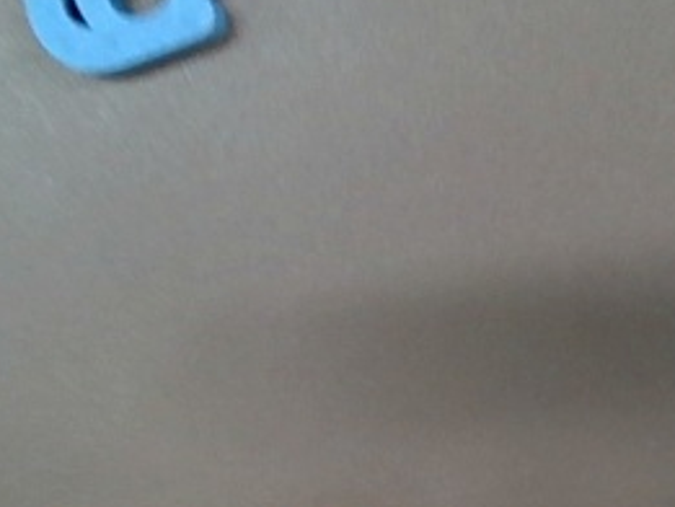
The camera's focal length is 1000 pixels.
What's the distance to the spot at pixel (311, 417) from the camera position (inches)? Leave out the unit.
7.9
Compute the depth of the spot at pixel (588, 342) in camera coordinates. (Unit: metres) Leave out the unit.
0.195
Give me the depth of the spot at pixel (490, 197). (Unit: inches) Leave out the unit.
7.7
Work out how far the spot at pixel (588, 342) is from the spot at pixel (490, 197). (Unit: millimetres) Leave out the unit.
35
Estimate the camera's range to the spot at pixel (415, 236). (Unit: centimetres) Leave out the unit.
19.7
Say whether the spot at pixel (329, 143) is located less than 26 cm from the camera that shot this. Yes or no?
yes
